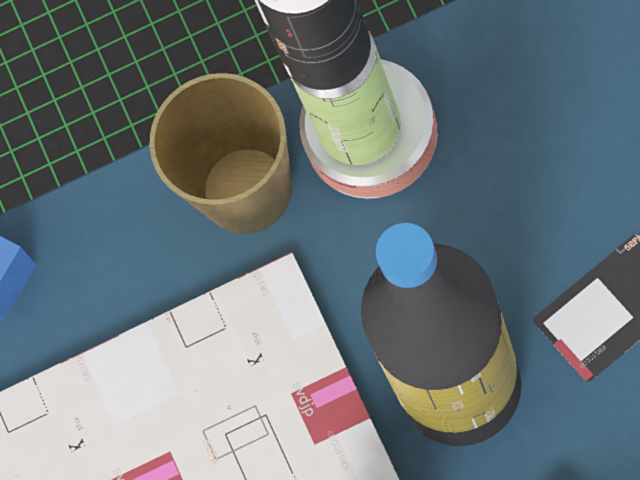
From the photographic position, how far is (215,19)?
2663mm

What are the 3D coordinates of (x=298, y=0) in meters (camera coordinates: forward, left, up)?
(1.406, 0.011, 0.125)

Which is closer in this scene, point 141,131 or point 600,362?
point 600,362

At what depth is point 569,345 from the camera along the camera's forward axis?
166.5 centimetres

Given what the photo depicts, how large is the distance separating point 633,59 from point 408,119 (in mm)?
152

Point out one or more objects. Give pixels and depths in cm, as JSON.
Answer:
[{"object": "bottle", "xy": [440, 338], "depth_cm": 145.8}, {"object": "cup", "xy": [224, 151], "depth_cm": 172.5}]

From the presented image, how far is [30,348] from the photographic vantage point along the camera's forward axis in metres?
1.717

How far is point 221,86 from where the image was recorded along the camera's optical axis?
1.648 meters

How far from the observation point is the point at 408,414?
163.3cm

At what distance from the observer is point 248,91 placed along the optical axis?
1645 millimetres

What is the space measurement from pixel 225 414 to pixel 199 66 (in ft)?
3.347

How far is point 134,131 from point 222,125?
954mm

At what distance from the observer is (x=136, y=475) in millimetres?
1669

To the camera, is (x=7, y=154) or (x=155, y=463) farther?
(x=7, y=154)

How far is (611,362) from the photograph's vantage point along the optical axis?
1.658 meters

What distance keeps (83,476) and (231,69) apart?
3.357 ft

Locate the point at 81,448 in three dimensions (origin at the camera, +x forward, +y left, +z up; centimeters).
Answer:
(167.9, 14.9, -13.0)
